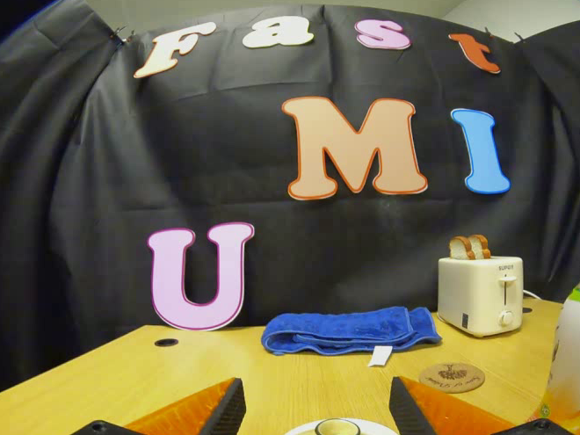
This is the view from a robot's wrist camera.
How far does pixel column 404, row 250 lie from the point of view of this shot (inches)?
24.6 in.
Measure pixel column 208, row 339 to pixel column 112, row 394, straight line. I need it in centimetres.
28.6 cm.
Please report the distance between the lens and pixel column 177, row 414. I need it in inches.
3.4 in.
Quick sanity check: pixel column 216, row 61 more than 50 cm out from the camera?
Yes.
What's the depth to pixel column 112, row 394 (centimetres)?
25.1 cm.
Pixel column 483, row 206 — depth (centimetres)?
60.6 cm.
